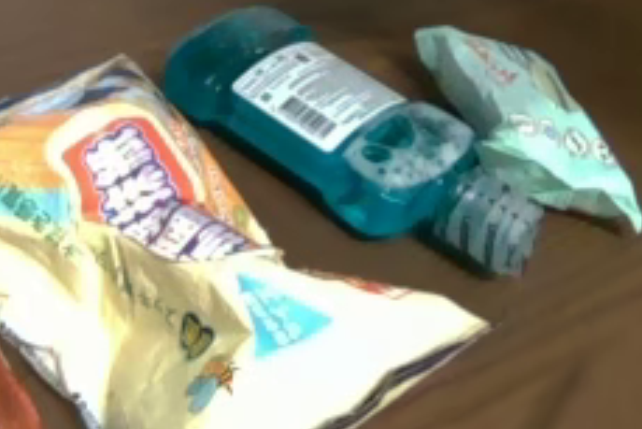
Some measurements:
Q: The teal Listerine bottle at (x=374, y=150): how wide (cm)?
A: about 5.5 centimeters
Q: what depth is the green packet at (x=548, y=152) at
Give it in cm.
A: about 37.8 centimeters
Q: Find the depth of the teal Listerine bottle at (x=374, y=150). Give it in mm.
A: about 367 millimeters
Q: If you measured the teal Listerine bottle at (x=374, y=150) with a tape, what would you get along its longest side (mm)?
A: about 173 millimeters
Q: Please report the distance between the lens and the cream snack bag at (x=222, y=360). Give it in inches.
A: about 9.6 inches
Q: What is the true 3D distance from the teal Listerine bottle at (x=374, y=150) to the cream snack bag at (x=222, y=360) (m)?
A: about 0.146 meters
